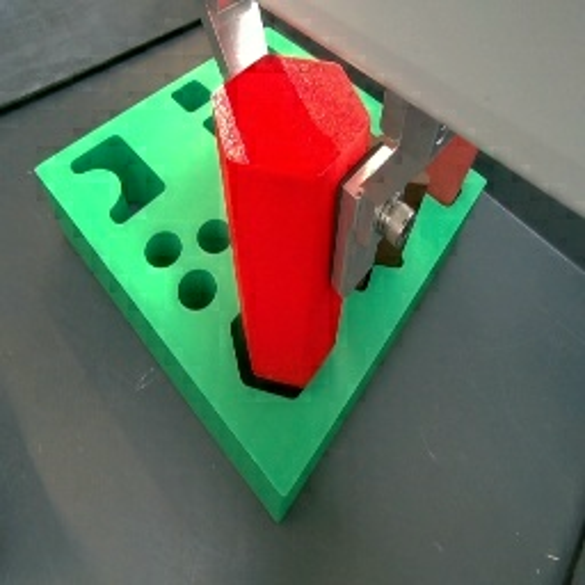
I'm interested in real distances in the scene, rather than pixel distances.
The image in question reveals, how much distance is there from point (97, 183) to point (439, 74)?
0.751ft

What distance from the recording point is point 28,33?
1.115 feet

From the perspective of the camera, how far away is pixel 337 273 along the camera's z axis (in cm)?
13.4

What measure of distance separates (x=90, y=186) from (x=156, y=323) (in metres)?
0.097

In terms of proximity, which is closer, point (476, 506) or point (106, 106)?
point (476, 506)

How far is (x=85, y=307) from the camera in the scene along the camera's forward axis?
0.823 ft

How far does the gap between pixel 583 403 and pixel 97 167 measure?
1.206 feet

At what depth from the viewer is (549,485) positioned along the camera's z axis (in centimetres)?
21.9

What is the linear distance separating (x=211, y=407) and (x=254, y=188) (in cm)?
9.9

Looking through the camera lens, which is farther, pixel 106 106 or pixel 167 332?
pixel 106 106

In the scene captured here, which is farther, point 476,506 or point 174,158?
point 174,158

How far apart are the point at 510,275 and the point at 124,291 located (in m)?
0.291

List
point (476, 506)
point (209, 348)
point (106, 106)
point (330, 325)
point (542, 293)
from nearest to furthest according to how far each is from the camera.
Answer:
1. point (330, 325)
2. point (209, 348)
3. point (476, 506)
4. point (542, 293)
5. point (106, 106)

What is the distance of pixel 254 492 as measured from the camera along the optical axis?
203mm

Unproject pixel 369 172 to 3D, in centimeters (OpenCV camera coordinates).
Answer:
(2.6, -2.8, 11.2)

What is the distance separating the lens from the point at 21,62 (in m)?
0.337

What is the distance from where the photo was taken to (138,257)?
0.692ft

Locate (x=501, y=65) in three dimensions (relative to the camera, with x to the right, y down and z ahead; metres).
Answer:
(0.037, -0.029, 0.061)

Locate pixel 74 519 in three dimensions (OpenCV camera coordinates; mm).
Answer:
(-116, 93, 193)

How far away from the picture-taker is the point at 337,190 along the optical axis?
4.60 inches

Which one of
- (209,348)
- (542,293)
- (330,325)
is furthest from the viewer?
(542,293)

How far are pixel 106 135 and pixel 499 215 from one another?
0.332 meters

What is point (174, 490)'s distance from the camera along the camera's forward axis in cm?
20.3
